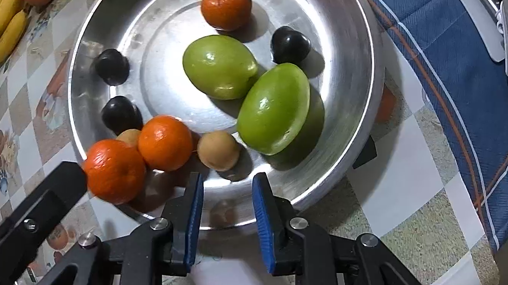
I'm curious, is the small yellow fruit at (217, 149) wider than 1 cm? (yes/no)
yes
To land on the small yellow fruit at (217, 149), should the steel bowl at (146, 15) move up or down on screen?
down
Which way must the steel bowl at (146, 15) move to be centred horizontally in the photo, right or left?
right
